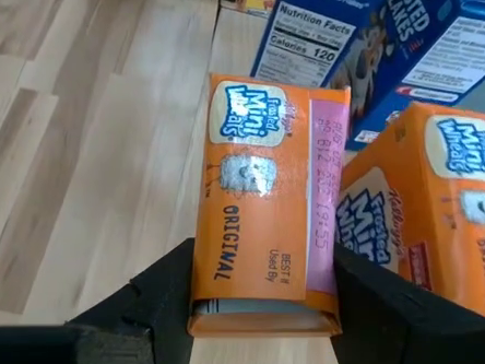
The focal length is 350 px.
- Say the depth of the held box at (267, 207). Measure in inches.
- 3.4 in
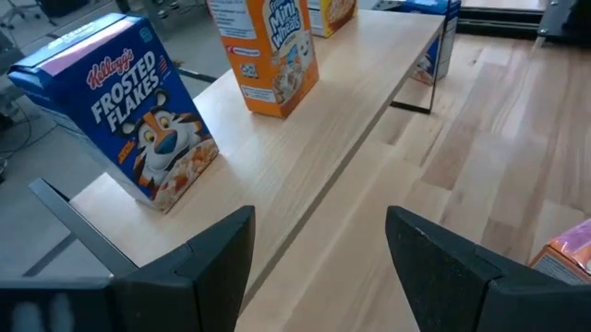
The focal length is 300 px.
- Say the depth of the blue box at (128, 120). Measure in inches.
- 7.3 in
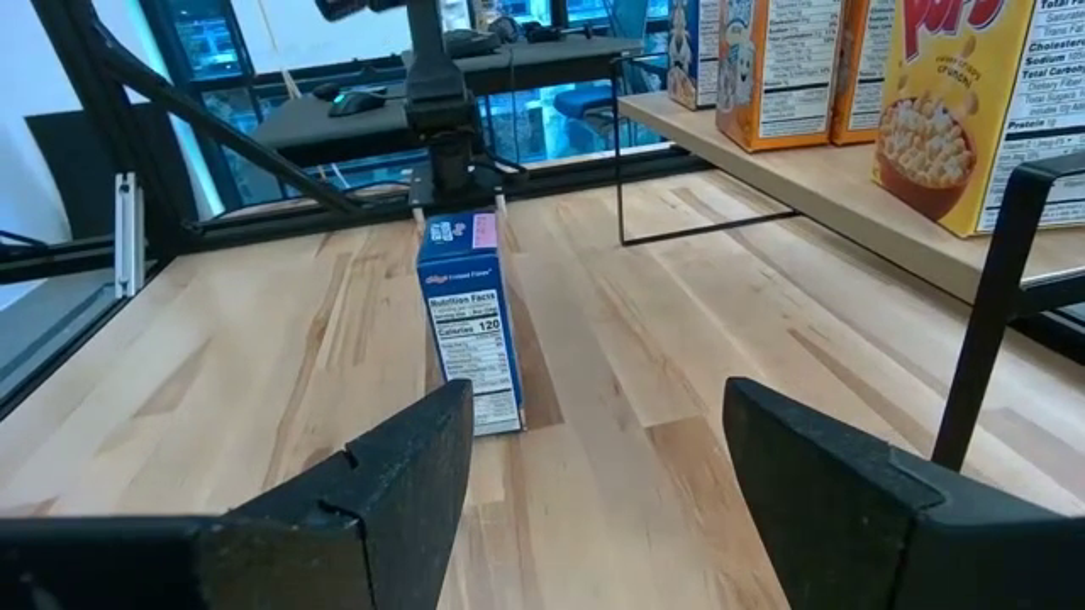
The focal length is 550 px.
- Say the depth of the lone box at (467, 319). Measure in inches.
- 11.7 in
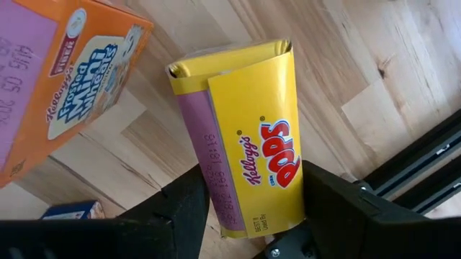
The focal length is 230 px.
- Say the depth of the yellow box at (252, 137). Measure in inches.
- 3.0 in
